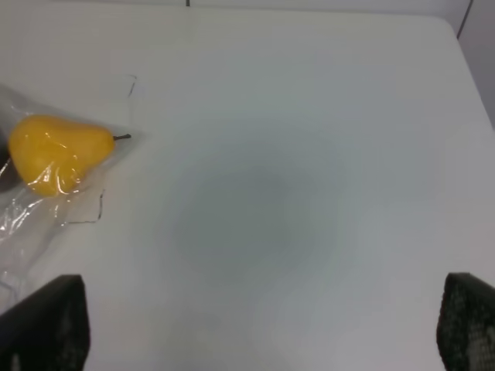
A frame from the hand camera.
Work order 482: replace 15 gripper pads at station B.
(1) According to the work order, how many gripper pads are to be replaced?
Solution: 15 gripper pads
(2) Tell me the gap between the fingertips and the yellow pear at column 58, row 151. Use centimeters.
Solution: 36.5
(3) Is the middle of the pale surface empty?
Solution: Yes, nothing is lying in the middle of the pale surface.
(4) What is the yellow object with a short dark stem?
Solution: A pear
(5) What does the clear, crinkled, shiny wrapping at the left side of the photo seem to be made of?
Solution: Transparent plastic
